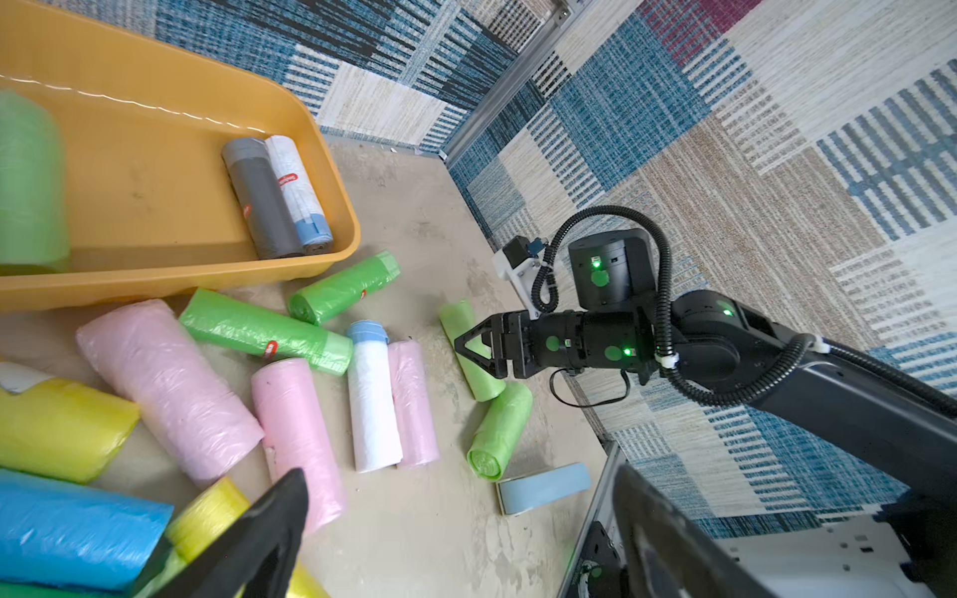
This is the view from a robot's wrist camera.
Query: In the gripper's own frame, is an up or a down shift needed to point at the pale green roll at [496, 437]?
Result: Down.
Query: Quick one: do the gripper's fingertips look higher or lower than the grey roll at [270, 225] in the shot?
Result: Lower.
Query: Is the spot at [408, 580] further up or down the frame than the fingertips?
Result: Down.
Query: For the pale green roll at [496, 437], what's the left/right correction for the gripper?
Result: 43 mm right.
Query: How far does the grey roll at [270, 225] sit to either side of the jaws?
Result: 204 mm left.
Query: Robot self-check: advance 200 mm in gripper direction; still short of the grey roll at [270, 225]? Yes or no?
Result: Yes.
